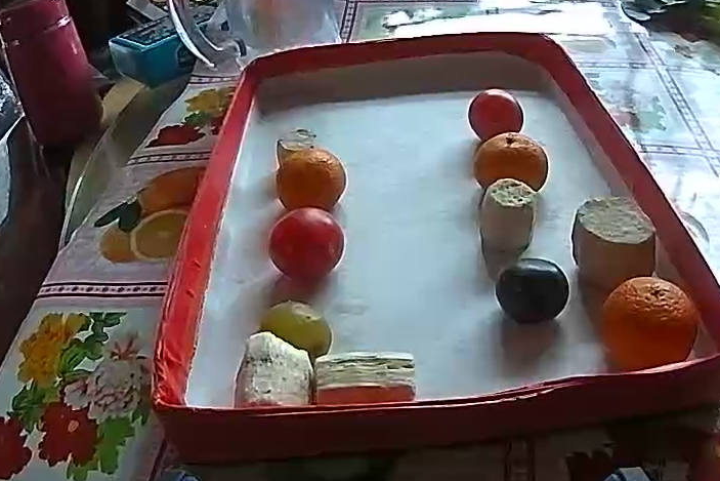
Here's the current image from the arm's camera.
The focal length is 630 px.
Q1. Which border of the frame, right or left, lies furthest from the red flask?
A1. right

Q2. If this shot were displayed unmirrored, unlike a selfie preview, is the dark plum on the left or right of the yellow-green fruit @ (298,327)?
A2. right

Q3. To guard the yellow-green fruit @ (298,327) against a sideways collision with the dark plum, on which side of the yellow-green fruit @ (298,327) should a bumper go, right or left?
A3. right

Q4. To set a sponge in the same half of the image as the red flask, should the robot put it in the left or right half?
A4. left

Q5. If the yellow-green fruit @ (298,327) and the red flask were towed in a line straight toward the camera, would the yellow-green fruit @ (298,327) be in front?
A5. yes

